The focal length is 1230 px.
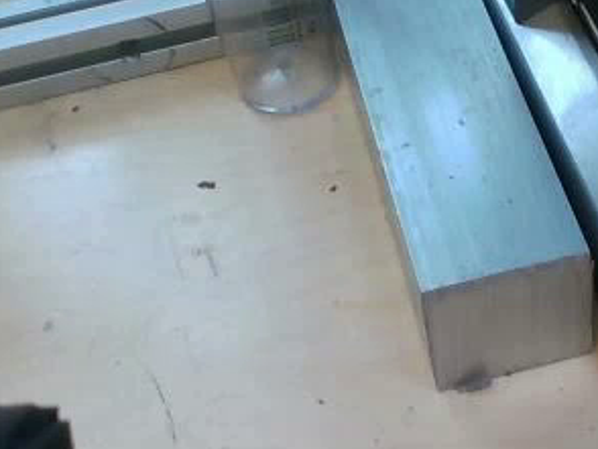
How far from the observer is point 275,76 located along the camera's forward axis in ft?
1.52

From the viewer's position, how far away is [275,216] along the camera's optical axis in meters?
0.44

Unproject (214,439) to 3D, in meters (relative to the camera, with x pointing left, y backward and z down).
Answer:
(0.026, -0.386, 0.067)

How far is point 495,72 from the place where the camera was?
1.307 feet

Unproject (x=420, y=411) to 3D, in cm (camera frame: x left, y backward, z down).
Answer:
(-3.7, -37.9, 5.8)

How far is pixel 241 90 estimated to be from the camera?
47.9 cm

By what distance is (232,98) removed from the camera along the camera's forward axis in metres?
0.49

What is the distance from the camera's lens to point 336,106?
1.561 feet

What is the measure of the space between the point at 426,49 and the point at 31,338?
0.16 metres

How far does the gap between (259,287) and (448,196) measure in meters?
0.09

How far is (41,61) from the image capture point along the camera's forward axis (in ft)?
1.63

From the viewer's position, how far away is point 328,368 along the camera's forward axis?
396mm

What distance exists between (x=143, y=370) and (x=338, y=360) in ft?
0.21

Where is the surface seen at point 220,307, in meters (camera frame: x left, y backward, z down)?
(0.026, -0.420, 0.028)

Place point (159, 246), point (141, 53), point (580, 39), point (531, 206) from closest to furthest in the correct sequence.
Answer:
point (531, 206)
point (580, 39)
point (159, 246)
point (141, 53)

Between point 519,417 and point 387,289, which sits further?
point 387,289

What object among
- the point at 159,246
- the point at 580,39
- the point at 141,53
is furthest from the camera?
the point at 141,53

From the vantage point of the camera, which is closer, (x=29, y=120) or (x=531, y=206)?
(x=531, y=206)

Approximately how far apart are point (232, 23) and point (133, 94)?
0.07m

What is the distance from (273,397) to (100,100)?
0.17 m

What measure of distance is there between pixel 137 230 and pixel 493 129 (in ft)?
0.46

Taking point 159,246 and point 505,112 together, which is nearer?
point 505,112

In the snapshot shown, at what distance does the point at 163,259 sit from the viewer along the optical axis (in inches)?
17.32
